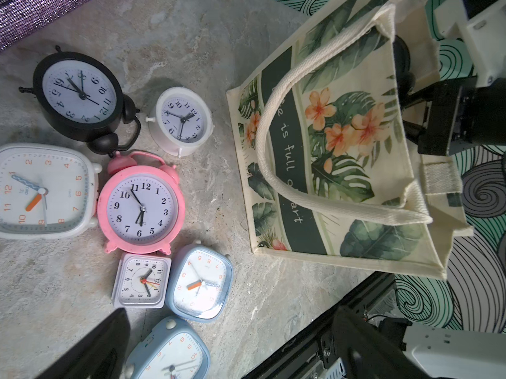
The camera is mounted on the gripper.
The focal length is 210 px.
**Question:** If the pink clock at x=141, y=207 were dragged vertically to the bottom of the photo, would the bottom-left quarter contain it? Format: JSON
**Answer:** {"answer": "yes"}

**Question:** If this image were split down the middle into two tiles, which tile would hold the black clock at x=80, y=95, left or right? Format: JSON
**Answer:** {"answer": "left"}

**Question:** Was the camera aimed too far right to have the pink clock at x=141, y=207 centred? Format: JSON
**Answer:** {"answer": "yes"}

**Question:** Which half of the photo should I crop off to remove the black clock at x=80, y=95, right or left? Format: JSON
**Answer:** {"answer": "left"}

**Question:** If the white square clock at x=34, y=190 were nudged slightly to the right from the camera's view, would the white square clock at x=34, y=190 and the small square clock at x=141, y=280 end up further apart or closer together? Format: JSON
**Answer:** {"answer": "closer together"}

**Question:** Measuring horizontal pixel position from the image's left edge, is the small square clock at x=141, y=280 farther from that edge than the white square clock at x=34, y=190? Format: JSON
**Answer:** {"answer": "yes"}

